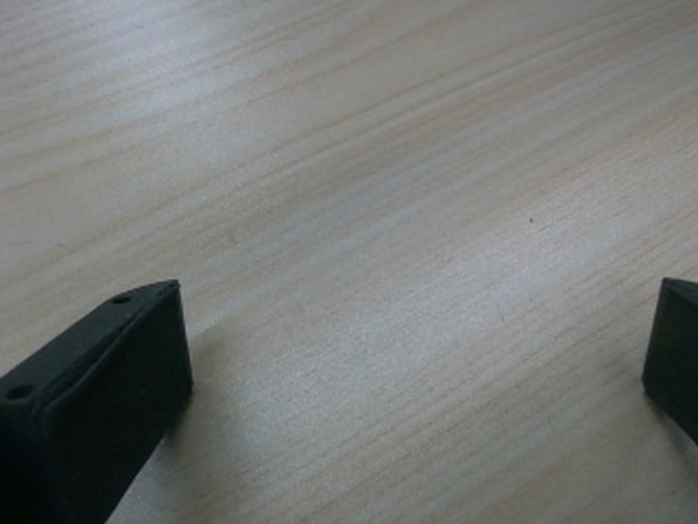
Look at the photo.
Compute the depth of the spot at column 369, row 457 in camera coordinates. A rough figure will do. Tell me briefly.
Estimated at 4 in.
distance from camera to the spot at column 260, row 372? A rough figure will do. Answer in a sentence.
That's 5 in.
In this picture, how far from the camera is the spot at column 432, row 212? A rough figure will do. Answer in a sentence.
It's about 6 in away.
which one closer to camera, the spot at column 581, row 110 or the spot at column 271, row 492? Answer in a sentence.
The spot at column 271, row 492 is the nearer one.
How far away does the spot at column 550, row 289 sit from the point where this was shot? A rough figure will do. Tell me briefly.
Somewhere near 5 in.
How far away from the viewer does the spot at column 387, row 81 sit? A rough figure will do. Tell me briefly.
Depth: 7 in.
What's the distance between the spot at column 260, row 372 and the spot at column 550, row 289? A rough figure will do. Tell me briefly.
roughly 3 in
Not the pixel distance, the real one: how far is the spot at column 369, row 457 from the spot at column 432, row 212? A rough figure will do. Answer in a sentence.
The distance is about 3 in.
